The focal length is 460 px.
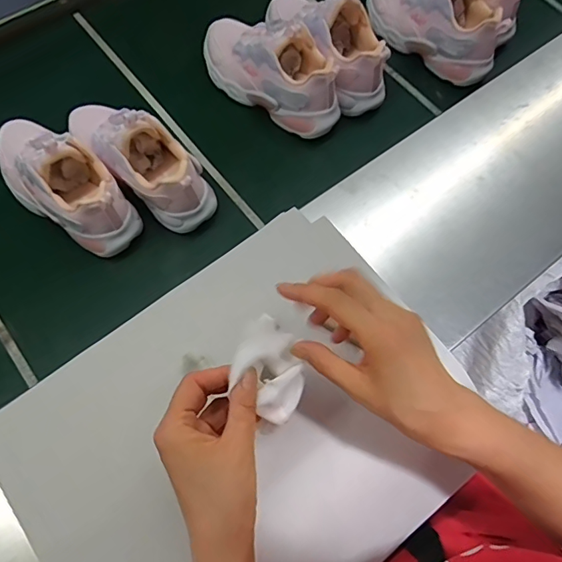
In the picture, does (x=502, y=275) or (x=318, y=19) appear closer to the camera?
(x=502, y=275)

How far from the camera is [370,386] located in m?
0.30

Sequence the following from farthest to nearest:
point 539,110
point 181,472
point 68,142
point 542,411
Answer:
1. point 542,411
2. point 539,110
3. point 68,142
4. point 181,472

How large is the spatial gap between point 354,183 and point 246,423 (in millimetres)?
363

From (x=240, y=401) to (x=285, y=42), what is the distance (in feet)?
1.49

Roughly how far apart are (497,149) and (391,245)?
20.7 centimetres

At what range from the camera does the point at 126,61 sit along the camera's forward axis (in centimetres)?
67.7

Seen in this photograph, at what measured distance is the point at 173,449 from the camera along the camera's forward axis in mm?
285

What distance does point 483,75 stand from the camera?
68.0 cm

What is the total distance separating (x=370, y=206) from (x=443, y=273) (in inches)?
4.62

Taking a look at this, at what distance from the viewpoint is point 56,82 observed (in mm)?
660

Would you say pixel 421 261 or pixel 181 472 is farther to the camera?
pixel 421 261

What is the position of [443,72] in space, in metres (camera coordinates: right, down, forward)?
(0.234, -0.299, 0.676)

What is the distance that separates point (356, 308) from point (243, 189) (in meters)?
0.34

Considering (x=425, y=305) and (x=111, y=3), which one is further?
(x=111, y=3)

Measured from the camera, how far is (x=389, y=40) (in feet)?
2.33

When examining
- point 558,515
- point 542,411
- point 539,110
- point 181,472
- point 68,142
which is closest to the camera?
point 181,472

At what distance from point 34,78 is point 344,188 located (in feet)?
1.55

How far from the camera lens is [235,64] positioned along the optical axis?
616 mm

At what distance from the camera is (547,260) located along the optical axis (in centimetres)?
54.1

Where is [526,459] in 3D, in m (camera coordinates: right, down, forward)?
(0.174, 0.127, 0.320)

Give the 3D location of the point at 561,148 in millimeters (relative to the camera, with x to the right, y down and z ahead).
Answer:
(366, -172, 609)

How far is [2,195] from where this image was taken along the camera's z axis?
574 mm
